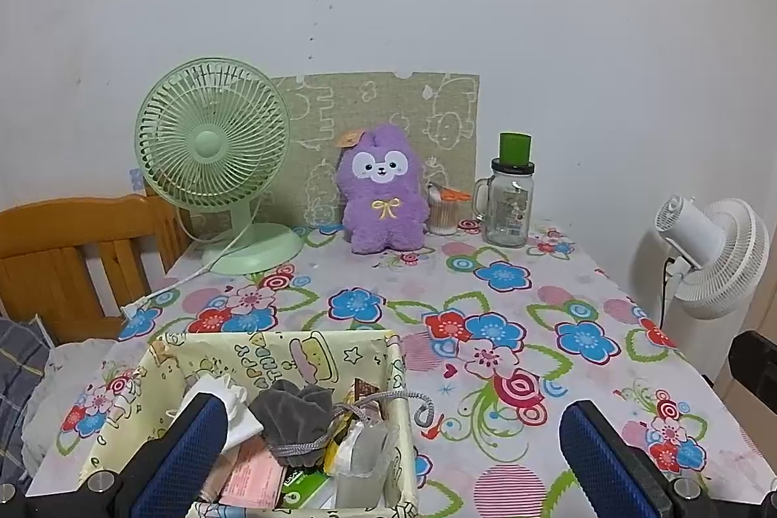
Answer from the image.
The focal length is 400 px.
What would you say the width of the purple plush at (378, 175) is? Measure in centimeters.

12.7 centimeters, roughly.

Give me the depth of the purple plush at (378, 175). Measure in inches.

Somewhere near 24.5 inches.

